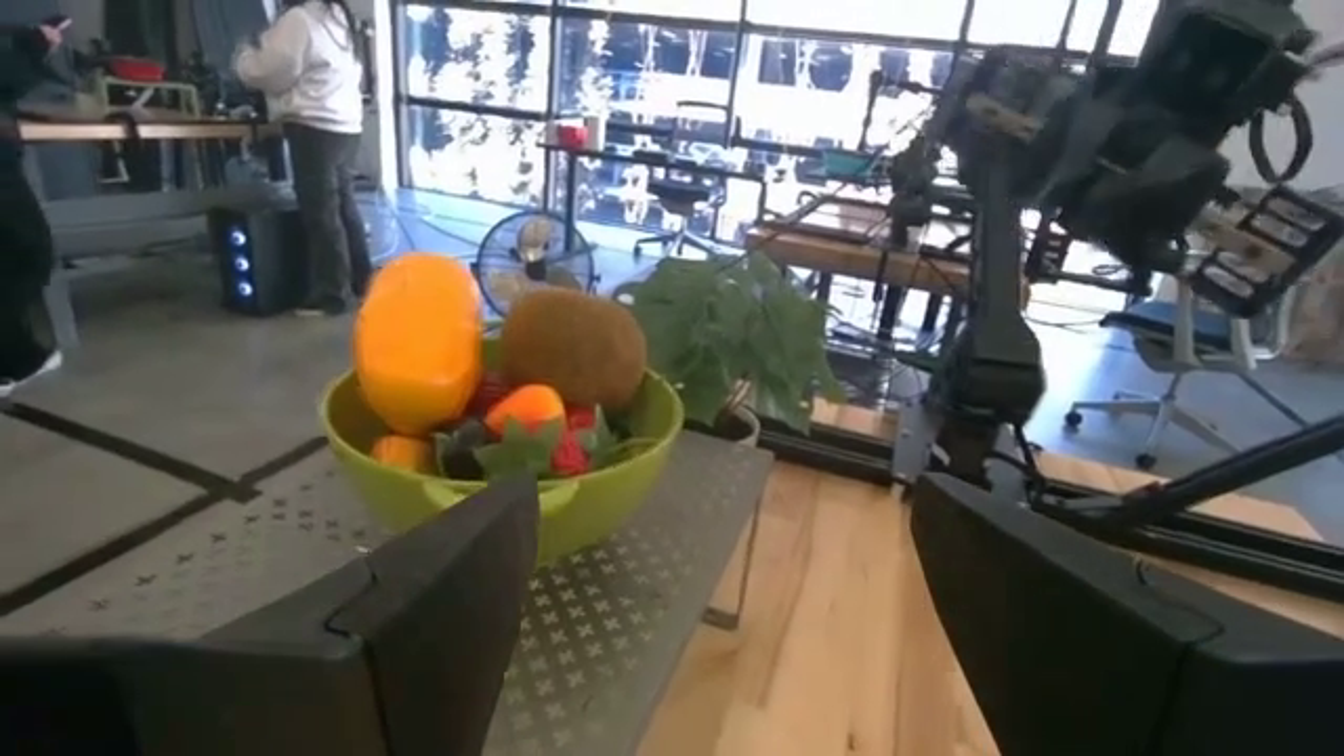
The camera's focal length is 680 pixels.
**Question:** Need depth of the yellow-orange fruit from the camera.
**Answer:** 26.8 centimeters

**Question:** Which is at less depth: the bowl or the brown kiwi?
**Answer:** the bowl

**Question:** What would you say the width of the yellow-orange fruit is?
**Answer:** 5.0 centimeters

